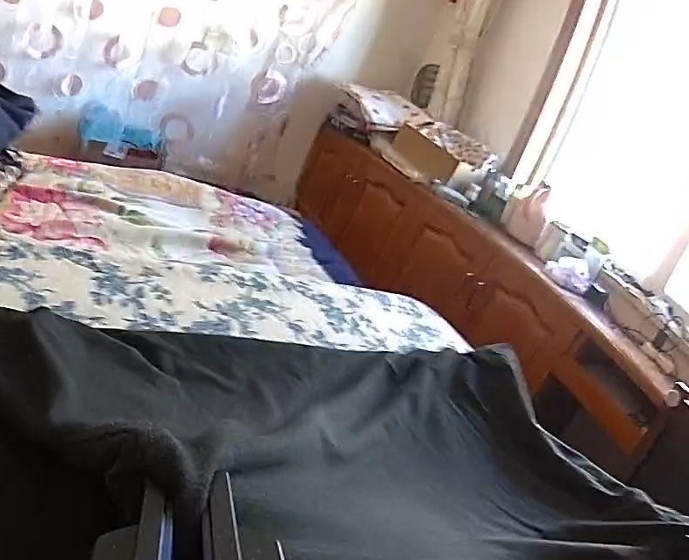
How far is point (593, 351) from where the picture was taken?
A. 4.6 feet
B. 10.4 feet
C. 6.9 feet
A. 4.6 feet
Camera distance of point (508, 144)?
A. 7.0 feet
B. 4.3 feet
C. 2.6 feet
A. 7.0 feet
Identify the one closer to the camera: point (31, 484) or point (485, 330).
A. point (485, 330)
B. point (31, 484)
B. point (31, 484)
From the camera, how far is point (167, 117)?
A. 3.4 feet
B. 6.6 feet
B. 6.6 feet
Identify whichever of point (243, 430) and point (421, 319) lies farther from the camera.
A. point (421, 319)
B. point (243, 430)
A. point (421, 319)
What's the as-the-crow-flies distance from point (508, 144) to point (243, 430)?
A. 12.8 feet
B. 3.7 feet
C. 6.9 feet
C. 6.9 feet
Using depth, how far is point (31, 484) from point (485, 330)?
A. 2.9 feet
B. 5.2 feet
B. 5.2 feet
Q: distance between point (421, 319) and point (593, 351)?
A. 1.2 feet
B. 0.7 feet
C. 3.3 feet
D. 2.0 feet
C. 3.3 feet
